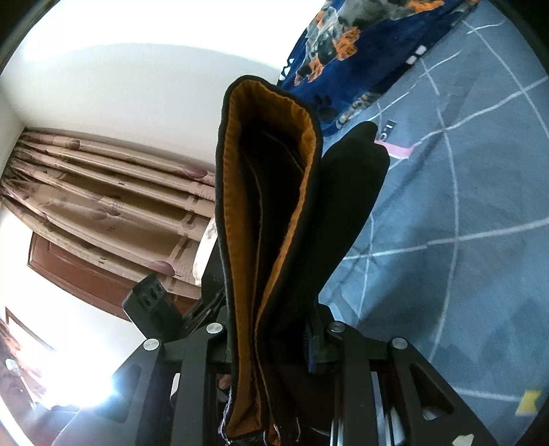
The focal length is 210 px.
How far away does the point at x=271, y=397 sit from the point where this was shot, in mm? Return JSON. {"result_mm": 66}
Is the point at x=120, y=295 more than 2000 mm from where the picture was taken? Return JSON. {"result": false}
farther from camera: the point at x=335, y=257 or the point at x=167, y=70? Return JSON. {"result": "point at x=167, y=70"}
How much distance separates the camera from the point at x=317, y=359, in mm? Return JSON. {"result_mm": 68}
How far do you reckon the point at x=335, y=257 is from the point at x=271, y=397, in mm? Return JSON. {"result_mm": 64}
